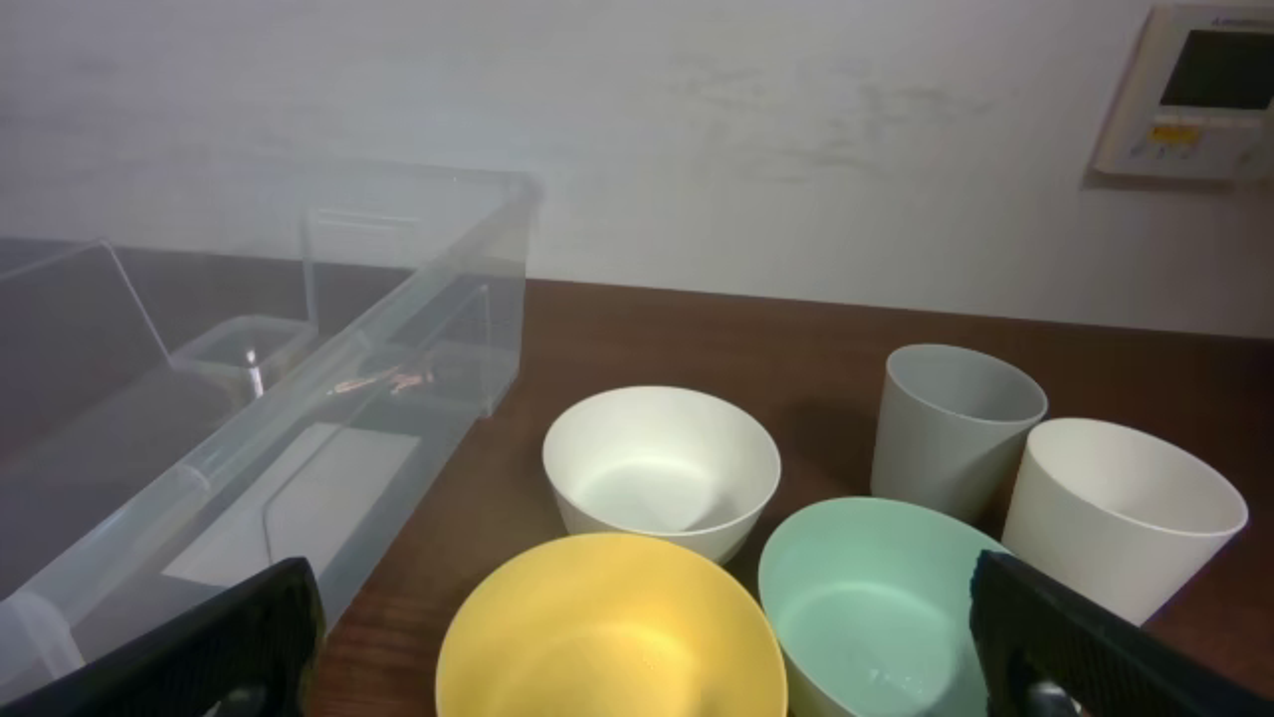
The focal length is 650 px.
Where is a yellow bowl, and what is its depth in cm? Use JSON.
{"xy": [608, 628], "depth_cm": 27.9}
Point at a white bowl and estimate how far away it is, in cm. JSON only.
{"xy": [661, 459], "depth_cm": 38.0}
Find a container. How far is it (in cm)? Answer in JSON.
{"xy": [263, 301], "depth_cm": 50.3}
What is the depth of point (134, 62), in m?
0.569
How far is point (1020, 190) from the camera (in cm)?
54.7
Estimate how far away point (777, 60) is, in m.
0.518
